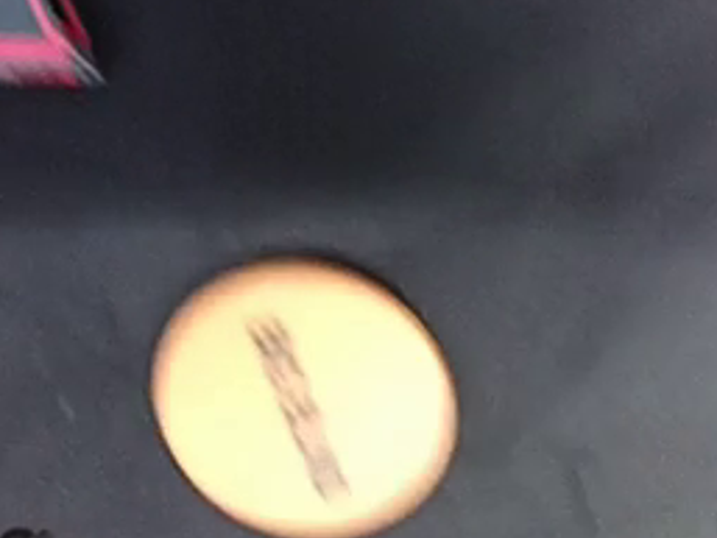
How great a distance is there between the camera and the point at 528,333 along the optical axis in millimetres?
154

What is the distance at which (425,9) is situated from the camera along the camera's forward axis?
139 millimetres

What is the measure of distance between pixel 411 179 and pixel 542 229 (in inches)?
0.88

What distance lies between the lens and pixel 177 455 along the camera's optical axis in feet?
0.533

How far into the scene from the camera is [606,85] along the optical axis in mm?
141

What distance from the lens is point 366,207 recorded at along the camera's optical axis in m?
0.149

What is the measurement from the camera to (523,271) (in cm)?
15.1

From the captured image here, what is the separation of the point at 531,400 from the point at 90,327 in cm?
7.5

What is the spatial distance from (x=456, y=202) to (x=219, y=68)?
1.67 inches

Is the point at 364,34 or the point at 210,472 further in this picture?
the point at 210,472

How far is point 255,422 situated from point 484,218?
5.1 cm

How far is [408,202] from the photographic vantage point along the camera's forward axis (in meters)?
0.149

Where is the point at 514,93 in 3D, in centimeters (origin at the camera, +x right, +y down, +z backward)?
(2.4, -2.7, -14.2)

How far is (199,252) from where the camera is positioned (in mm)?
153

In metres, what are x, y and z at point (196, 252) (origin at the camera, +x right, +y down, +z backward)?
(-0.026, -0.002, -0.153)

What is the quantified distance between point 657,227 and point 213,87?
7.4 centimetres

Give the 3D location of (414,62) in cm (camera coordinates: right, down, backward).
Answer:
(0.8, -3.1, -14.2)

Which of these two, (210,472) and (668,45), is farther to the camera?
(210,472)

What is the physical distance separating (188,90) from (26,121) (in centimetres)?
2.8

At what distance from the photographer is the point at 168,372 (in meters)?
0.158
